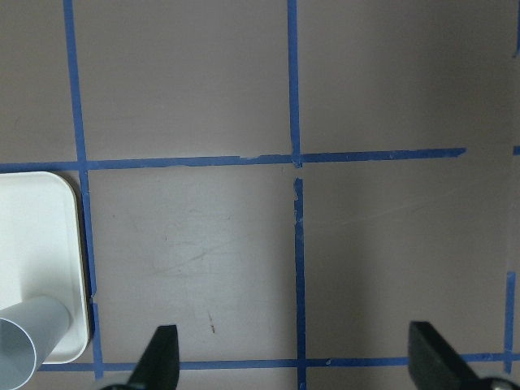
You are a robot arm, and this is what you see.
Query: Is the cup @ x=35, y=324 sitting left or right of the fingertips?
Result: That's left.
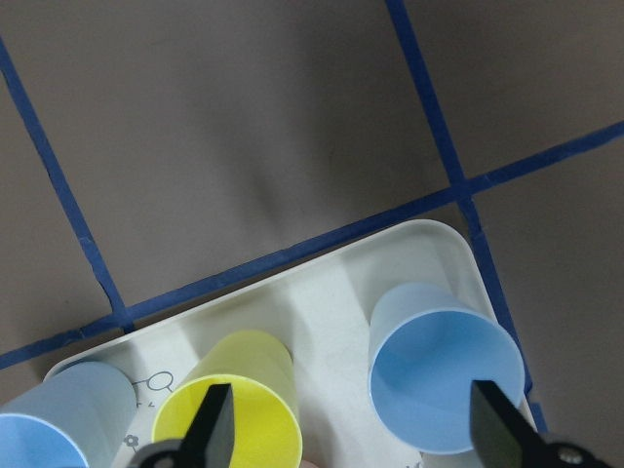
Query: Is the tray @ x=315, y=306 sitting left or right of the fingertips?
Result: That's left.
